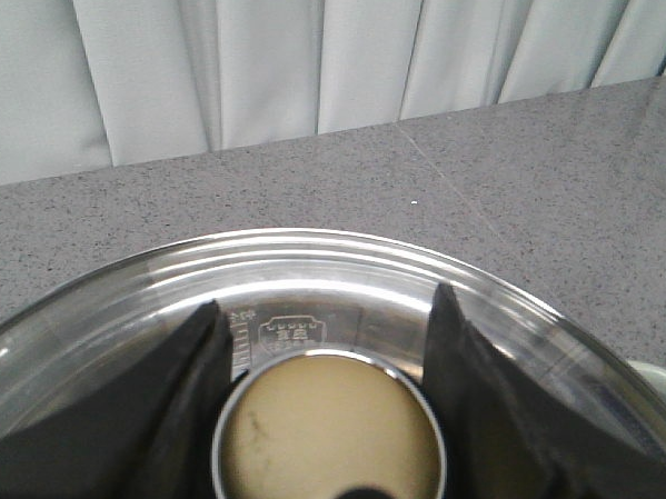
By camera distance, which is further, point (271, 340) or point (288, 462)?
point (271, 340)

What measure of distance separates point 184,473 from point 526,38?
0.577 meters

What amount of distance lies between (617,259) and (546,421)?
39.5cm

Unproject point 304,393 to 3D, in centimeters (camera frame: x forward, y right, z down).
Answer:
(10.5, -0.5, 2.7)

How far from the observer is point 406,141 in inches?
21.09

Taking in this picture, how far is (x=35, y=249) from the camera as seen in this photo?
0.393m

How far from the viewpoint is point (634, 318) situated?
0.384 metres

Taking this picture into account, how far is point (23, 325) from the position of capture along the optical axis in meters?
0.167

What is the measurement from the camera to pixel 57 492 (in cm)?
6.2

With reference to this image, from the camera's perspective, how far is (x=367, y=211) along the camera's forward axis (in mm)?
451

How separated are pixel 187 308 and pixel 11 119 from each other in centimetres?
31.2

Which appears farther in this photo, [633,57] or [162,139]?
[633,57]

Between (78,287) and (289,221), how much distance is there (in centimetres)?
26.5

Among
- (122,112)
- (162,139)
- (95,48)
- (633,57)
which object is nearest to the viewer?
(95,48)

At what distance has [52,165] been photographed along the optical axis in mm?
447

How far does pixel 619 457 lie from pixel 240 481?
5.8 cm

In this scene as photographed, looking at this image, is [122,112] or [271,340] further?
[122,112]

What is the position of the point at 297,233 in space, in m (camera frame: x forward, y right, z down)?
(0.205, -0.013, -0.006)

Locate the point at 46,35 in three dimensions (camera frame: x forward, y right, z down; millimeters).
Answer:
(380, -200, -150)

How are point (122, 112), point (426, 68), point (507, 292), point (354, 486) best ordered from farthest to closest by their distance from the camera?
1. point (426, 68)
2. point (122, 112)
3. point (507, 292)
4. point (354, 486)

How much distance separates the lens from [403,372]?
0.363ft

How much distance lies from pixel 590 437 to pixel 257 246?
138 mm

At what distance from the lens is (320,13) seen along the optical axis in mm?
464
